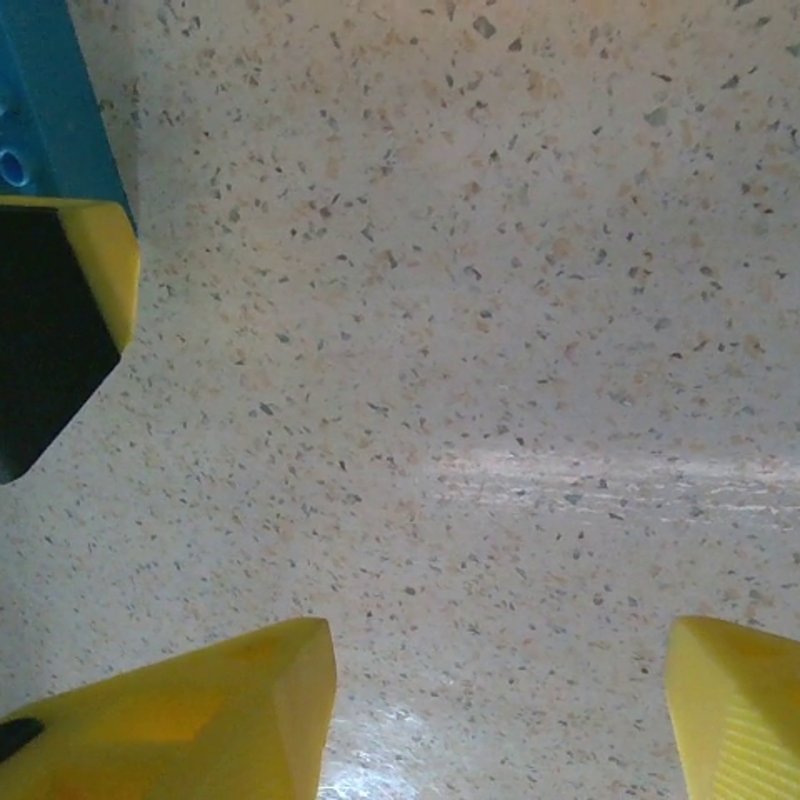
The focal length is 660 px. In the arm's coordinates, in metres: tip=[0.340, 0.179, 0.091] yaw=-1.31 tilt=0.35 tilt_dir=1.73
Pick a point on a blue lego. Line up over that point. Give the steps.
Blue lego: at (29, 129)
Spot straight below the gripper: (608, 419)
Gap right in the picture ~ -0.144 m
Gap up in the picture ~ 0.069 m
Picture right, in the arm's axes = (cos(yaw), sin(yaw)) = (cos(-1.31), sin(-1.31)) = (0.258, -0.966)
Picture up, in the arm's axes = (-sin(yaw), cos(yaw)) = (0.966, 0.258)
Move = gap right * picture right + gap up * picture up = -0.144 * (0.258, -0.966) + 0.069 * (0.966, 0.258) = (0.030, 0.157) m
New position = tip + move = (0.340, 0.179) + (0.030, 0.157) = (0.370, 0.336) m
Length of the move = sqrt(0.030**2 + 0.157**2) = 0.160 m
Lined up before moving (within 0.02 m)? 0.160 >= 0.02, so no
